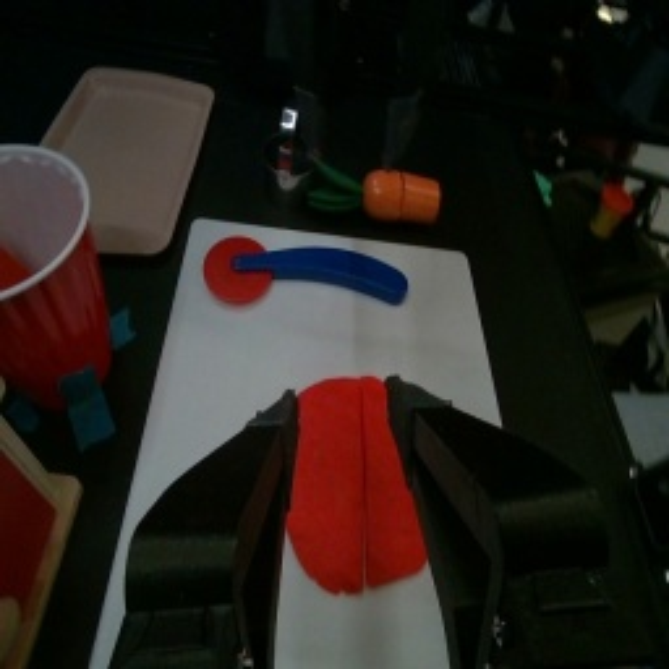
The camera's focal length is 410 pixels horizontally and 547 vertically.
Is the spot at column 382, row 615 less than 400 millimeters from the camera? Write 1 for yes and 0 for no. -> 1
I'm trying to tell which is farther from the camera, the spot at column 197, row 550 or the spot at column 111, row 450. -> The more distant is the spot at column 111, row 450.
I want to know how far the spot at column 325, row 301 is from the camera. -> It's about 401 millimeters away.
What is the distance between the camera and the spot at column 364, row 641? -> It's roughly 260 millimeters from the lens.
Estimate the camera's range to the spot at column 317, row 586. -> Around 277 millimeters.
